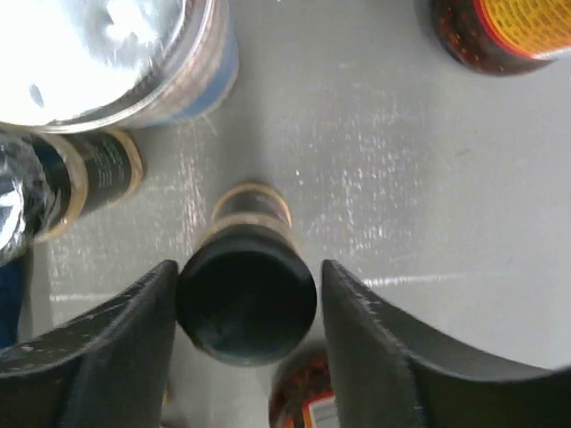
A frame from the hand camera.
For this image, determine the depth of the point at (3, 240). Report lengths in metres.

0.116 meters

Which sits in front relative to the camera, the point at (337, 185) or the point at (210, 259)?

the point at (210, 259)

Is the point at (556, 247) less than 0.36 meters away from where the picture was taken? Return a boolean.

true

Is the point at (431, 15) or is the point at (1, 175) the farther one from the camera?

the point at (431, 15)

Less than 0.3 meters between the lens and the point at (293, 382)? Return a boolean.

true

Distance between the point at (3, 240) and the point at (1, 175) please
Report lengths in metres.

0.018 meters

